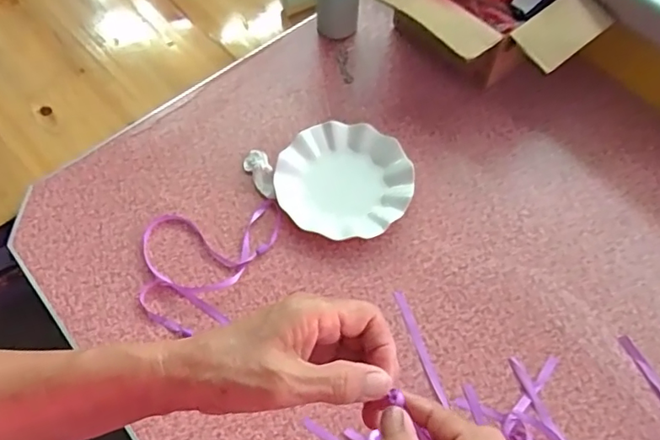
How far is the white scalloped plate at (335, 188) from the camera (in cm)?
73.4
